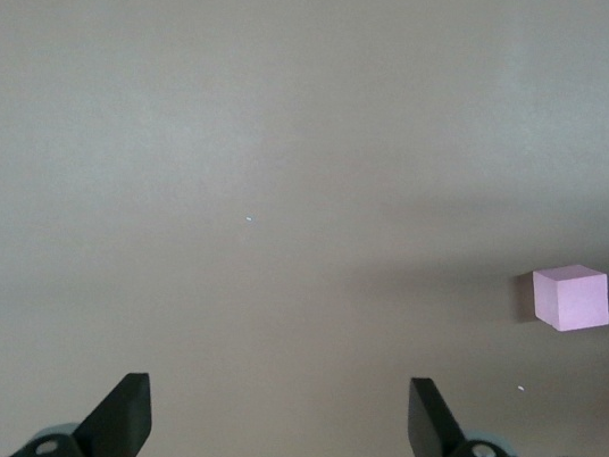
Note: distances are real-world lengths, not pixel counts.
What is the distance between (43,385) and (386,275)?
0.498m

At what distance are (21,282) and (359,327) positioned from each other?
460mm

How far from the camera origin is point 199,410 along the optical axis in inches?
23.97

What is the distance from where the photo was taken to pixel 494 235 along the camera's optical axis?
0.570 m

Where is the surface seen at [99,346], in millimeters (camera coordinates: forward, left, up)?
(600, 281, -161)

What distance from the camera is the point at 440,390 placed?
0.599 meters

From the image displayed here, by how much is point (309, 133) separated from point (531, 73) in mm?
285

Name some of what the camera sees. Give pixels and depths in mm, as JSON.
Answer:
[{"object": "lone pink block", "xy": [569, 297], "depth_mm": 519}]

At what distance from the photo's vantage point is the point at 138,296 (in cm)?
59.0

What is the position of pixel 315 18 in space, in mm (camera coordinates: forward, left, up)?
(540, -13, 257)

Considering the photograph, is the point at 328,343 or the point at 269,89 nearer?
the point at 269,89

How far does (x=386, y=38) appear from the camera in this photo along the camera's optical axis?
1.776 feet

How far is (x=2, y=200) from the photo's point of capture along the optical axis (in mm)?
576

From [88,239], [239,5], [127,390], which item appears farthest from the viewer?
[88,239]

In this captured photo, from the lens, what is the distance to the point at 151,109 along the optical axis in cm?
55.7

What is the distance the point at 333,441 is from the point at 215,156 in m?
0.423

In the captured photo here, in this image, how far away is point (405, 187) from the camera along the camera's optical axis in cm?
56.5

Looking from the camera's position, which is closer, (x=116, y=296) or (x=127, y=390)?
(x=127, y=390)
